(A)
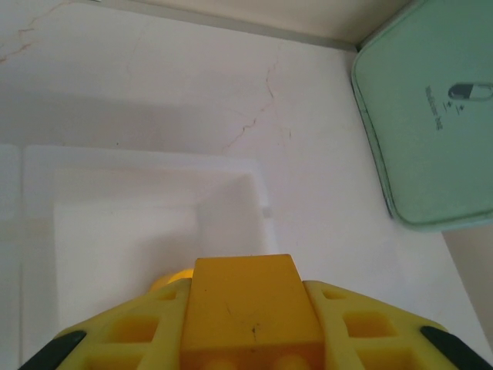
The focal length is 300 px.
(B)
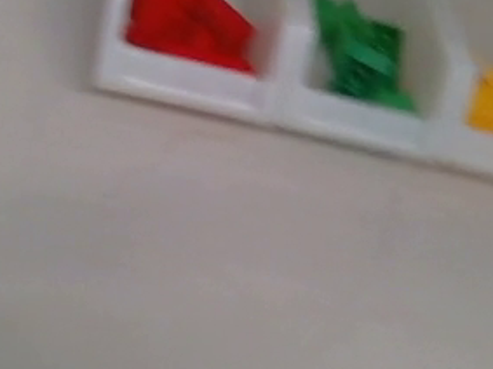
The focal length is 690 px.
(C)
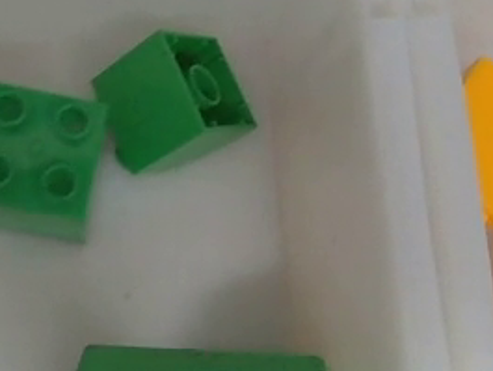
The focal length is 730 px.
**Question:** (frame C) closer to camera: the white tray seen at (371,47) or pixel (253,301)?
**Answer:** the white tray seen at (371,47)

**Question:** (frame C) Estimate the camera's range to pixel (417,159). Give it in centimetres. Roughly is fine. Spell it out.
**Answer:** sixteen centimetres

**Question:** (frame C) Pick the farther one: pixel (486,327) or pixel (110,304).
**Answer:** pixel (110,304)

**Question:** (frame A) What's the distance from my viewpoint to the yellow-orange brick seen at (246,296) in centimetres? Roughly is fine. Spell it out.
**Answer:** eight centimetres

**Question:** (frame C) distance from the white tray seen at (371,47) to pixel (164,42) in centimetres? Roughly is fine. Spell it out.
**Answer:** six centimetres

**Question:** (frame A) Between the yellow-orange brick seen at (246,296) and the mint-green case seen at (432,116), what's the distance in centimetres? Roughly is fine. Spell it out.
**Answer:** thirty-five centimetres

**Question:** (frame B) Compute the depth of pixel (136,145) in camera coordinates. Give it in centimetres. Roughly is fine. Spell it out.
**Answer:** forty-three centimetres

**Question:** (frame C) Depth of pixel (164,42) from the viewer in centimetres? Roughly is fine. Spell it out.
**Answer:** twenty centimetres

